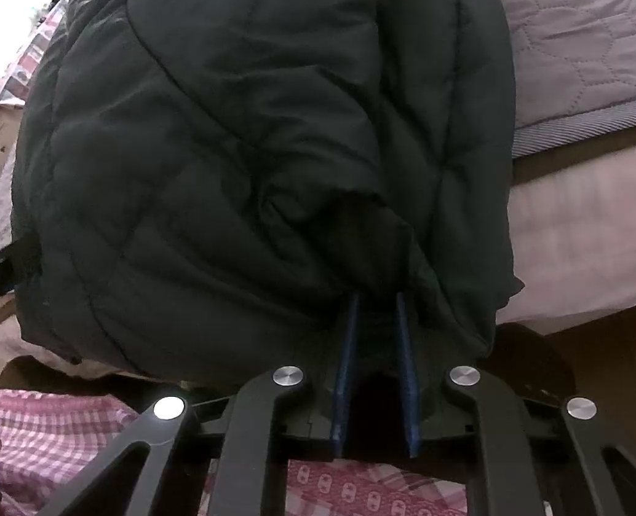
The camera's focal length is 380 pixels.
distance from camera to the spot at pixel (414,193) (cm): 11.7
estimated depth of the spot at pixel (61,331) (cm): 13.0
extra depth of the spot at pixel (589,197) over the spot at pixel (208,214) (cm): 2.2
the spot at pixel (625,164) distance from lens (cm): 12.8
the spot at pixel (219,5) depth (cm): 11.2
